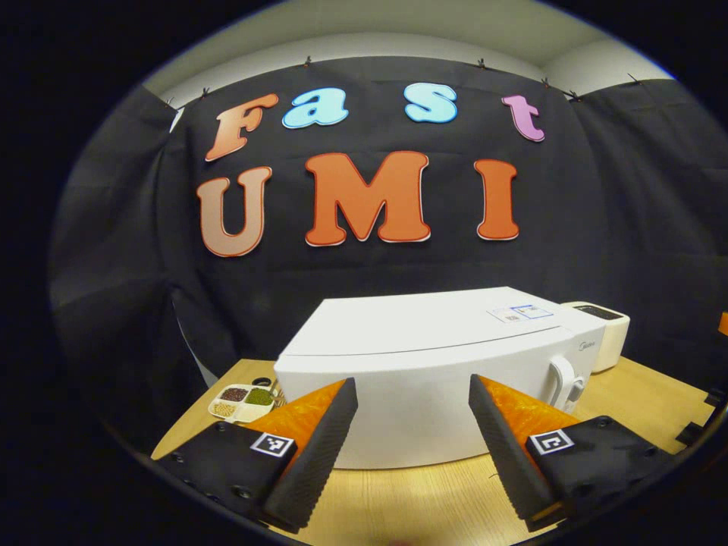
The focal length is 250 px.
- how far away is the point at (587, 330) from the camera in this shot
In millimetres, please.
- 184 millimetres
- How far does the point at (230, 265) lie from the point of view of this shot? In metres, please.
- 0.762 metres
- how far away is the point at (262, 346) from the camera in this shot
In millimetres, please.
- 808 millimetres
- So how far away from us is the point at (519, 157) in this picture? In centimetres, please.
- 65.8 centimetres
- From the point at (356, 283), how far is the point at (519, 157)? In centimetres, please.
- 78.3 centimetres
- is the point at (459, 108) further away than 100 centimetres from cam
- no
